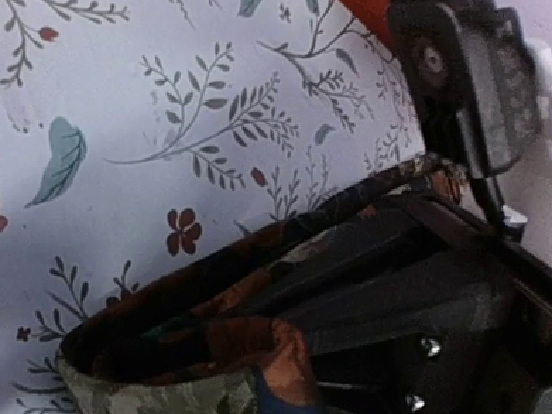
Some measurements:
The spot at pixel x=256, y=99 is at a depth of 20 centimetres.
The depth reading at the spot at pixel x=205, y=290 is 16 centimetres.
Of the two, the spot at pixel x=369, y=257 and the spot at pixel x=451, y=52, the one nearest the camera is the spot at pixel x=451, y=52.
